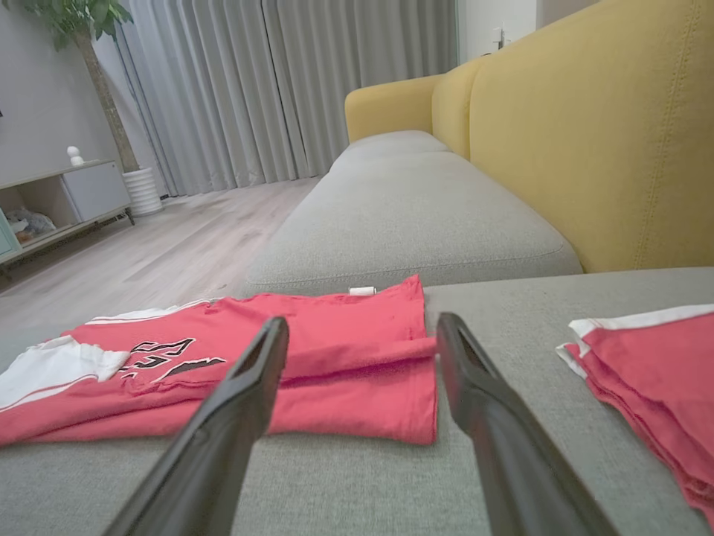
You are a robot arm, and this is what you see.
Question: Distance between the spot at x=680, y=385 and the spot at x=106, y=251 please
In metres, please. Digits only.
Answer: 2.667

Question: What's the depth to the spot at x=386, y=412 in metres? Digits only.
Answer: 0.211

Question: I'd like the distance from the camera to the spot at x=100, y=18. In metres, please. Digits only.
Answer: 2.541

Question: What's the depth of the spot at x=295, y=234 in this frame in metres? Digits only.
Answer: 0.709

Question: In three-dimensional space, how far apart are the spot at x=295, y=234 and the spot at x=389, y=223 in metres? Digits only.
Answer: 0.182

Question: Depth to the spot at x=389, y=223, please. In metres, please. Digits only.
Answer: 0.660

